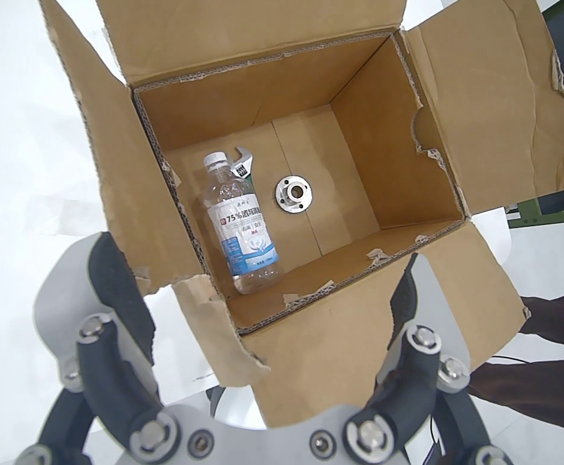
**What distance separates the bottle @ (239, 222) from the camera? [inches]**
Approximately 13.6 in

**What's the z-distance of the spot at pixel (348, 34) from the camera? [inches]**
Approximately 11.8 in

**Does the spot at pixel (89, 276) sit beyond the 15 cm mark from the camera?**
No

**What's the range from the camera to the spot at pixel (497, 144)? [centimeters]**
Approximately 29.9 cm

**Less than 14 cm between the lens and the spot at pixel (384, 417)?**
Yes

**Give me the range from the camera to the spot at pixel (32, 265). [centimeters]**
Approximately 32.3 cm

